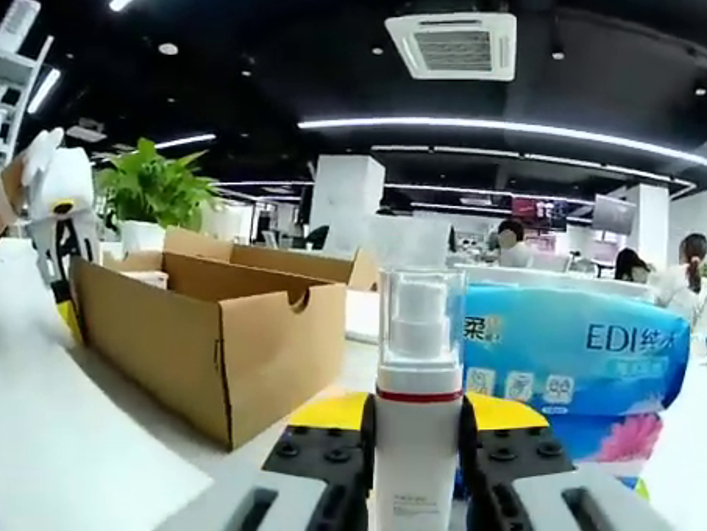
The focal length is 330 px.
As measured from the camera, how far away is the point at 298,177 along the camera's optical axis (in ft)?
16.792

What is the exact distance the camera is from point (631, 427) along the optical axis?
0.099 meters

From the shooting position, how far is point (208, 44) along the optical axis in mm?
2462

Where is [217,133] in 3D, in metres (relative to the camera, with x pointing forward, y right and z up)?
(4.542, -2.194, 1.999)

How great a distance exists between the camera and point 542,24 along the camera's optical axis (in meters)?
1.635

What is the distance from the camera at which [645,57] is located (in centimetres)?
142.6

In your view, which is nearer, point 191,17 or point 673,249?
point 191,17

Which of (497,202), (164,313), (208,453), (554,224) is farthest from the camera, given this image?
(497,202)

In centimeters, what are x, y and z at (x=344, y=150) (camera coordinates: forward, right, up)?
(502.1, -18.1, 181.8)

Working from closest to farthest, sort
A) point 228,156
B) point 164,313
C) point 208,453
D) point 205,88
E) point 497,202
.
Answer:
1. point 208,453
2. point 164,313
3. point 205,88
4. point 497,202
5. point 228,156

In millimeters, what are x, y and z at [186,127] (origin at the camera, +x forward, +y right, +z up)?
(4355, -2705, 2082)

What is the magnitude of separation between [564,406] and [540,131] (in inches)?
164.95

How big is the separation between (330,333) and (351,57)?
3.061 meters

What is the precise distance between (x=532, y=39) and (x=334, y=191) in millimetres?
3671

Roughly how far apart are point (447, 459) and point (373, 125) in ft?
14.370

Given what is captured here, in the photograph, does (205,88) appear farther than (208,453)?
Yes

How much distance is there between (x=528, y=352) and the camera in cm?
12.2

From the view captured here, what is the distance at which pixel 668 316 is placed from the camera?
9.2cm

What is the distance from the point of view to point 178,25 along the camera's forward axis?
2110 mm

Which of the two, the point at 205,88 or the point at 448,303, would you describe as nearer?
the point at 448,303

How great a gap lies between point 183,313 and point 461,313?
155 millimetres

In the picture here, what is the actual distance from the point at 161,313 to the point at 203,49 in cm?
349.8

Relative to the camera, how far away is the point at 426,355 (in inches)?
3.82
